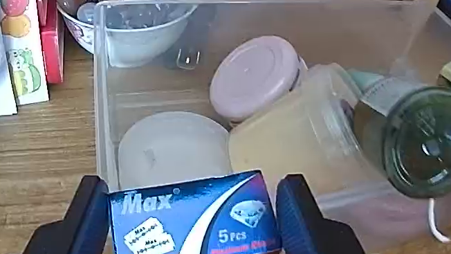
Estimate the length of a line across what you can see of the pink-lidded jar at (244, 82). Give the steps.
Actual span ≈ 6.1 cm
Opposite edges: (212, 106), (293, 47)
Span in pixels = √((293 − 212)² + (106 − 47)²) = 100 px
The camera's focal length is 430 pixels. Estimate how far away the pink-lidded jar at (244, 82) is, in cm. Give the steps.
Depth = focal length × actual span / span in pixels = 430 × 6.1 / 100 = 26.2 cm
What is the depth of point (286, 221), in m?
0.104
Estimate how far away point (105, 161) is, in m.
0.158
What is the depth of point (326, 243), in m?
0.085
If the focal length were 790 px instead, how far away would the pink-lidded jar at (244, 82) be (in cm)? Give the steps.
Depth = focal length × actual span / span in pixels = 790 × 6.1 / 100 = 48.2 cm
